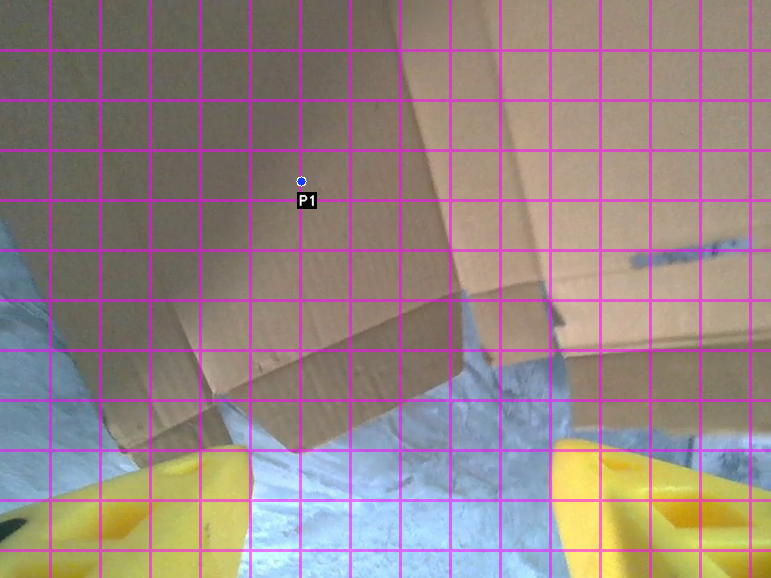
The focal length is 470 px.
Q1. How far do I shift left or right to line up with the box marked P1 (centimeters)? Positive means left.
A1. +5.6

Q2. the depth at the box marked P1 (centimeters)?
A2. 27.5

